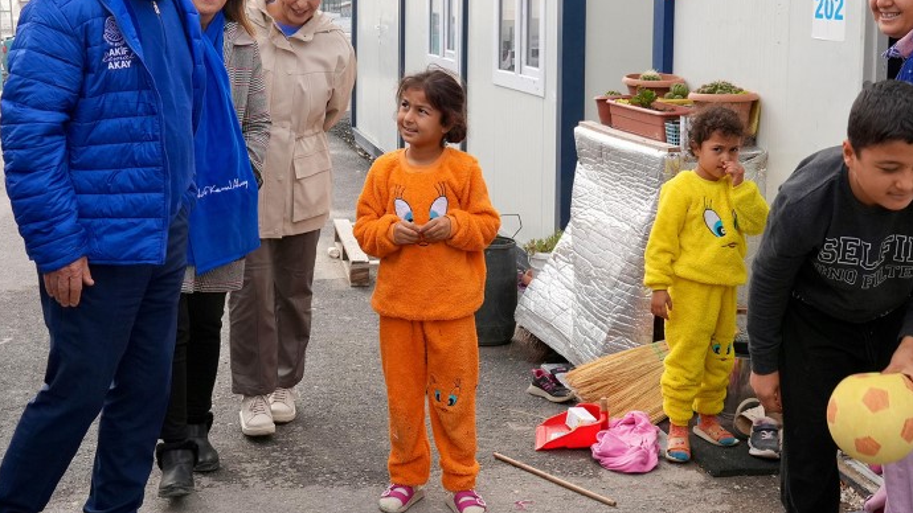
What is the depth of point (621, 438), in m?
5.980
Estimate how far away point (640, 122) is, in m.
7.164
